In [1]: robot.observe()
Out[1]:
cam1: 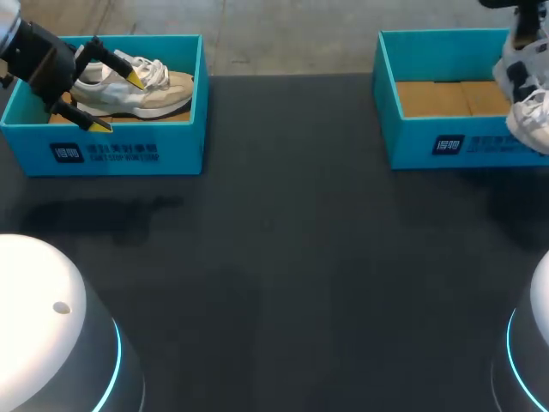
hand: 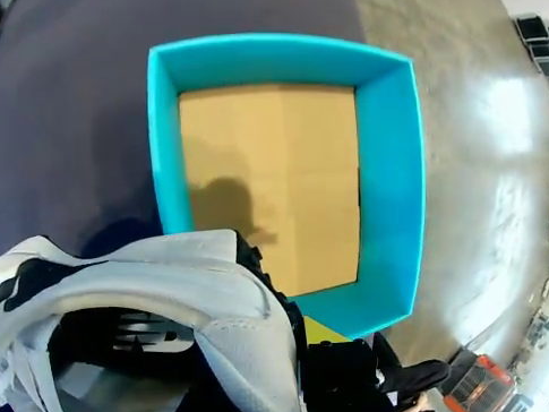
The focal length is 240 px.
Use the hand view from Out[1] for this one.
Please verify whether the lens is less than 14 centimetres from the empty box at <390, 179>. No.
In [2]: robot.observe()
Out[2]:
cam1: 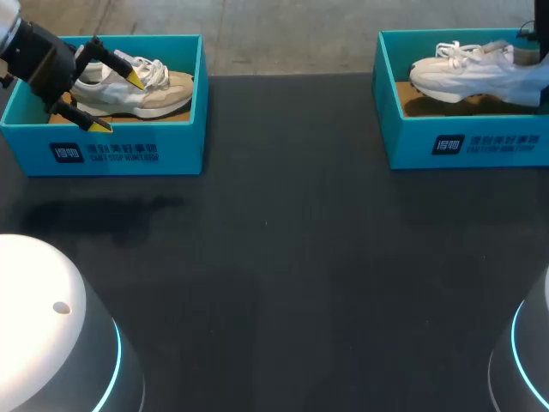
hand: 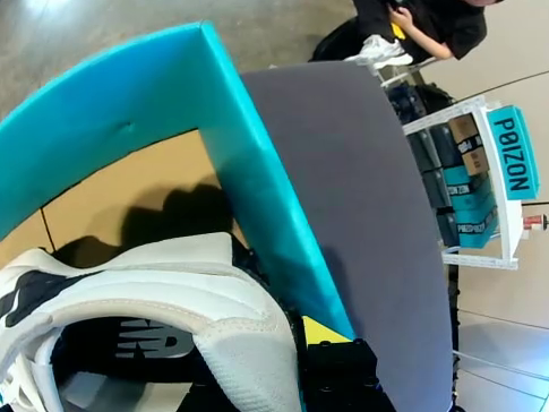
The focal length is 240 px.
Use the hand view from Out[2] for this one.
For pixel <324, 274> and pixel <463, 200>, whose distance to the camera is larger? Pixel <463, 200>.
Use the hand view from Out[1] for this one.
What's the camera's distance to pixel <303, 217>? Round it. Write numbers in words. Thirty-seven centimetres.
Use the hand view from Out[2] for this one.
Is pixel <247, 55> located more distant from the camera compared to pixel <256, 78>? Yes.
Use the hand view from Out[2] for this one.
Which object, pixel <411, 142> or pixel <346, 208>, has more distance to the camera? Pixel <411, 142>.
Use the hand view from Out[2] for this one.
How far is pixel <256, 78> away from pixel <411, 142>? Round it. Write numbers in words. One hundred fourteen centimetres.
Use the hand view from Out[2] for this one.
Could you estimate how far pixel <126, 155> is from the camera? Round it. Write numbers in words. Twenty-one centimetres.
